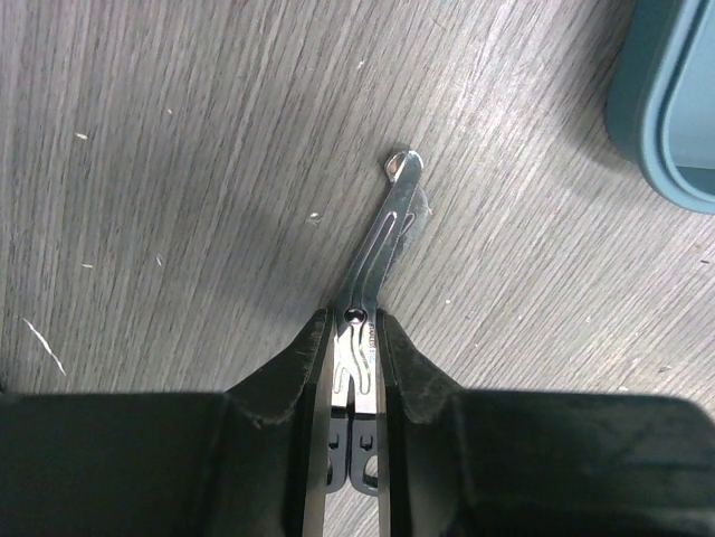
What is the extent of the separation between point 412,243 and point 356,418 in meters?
0.071

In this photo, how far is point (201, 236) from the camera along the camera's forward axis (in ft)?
0.454

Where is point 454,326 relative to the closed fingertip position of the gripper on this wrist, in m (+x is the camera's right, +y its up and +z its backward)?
(0.036, -0.002, -0.002)

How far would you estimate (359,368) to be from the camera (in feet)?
0.507

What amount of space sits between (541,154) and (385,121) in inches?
1.79

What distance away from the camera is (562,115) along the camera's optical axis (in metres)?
0.120

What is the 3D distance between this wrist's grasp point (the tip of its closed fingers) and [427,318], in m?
0.026

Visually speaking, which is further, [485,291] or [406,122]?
[485,291]

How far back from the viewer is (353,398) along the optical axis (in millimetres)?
160

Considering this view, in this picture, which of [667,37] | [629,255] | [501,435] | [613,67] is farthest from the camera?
[629,255]

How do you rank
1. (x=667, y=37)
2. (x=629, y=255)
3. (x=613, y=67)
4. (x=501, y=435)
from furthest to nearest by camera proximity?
(x=629, y=255) > (x=613, y=67) > (x=667, y=37) > (x=501, y=435)

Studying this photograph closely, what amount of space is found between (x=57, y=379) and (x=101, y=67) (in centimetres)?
11.8

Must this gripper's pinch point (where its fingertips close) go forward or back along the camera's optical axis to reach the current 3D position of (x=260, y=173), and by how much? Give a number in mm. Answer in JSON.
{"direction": "back", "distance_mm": 21}

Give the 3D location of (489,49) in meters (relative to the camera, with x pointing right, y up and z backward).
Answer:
(0.034, 0.057, -0.113)

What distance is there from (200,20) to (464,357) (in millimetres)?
132

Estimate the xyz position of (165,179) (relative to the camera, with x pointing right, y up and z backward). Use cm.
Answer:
(-5.7, 2.7, -13.0)

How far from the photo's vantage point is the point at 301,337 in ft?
0.381

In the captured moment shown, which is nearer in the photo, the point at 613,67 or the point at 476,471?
the point at 476,471

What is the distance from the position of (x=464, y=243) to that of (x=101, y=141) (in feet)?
0.368

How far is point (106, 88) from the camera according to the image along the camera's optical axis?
0.391ft

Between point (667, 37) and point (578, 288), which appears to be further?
point (578, 288)

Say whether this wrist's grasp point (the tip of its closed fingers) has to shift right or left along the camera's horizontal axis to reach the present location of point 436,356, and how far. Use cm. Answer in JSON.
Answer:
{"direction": "right", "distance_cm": 3.0}

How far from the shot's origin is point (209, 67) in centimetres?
11.6

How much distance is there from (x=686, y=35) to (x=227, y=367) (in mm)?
160

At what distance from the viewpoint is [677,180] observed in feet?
0.334

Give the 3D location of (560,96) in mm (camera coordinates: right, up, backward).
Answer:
(55, 47, -117)

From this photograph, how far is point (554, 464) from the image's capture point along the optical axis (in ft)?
0.102
